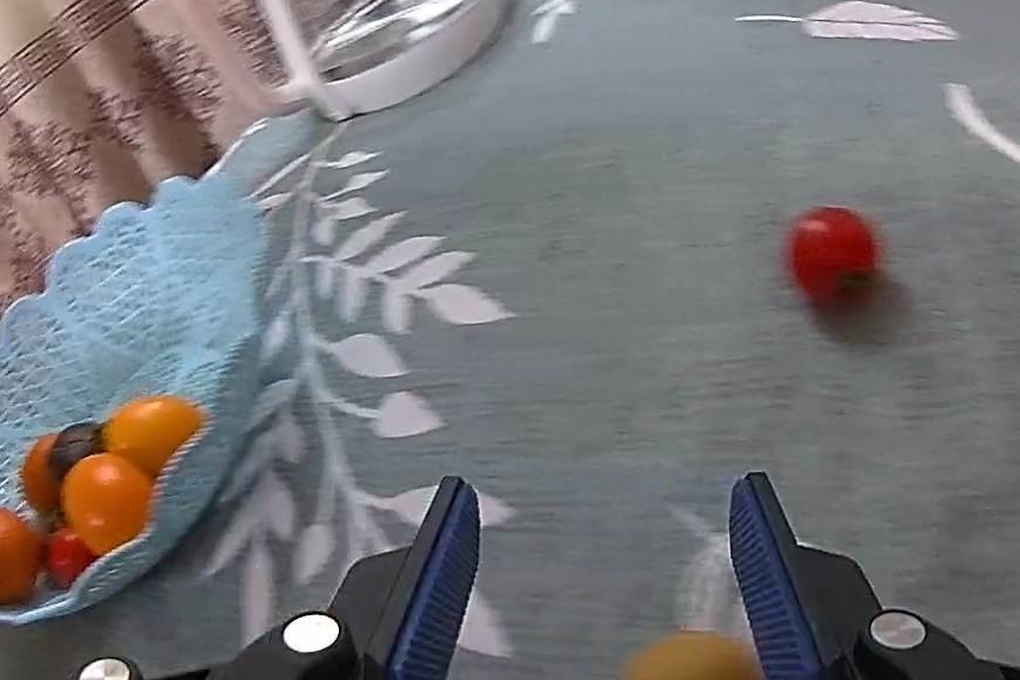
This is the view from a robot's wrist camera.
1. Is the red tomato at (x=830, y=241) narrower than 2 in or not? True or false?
True.
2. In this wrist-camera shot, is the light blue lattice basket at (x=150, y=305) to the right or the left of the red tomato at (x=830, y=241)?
Left.
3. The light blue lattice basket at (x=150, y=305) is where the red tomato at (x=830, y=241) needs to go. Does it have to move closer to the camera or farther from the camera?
Farther.
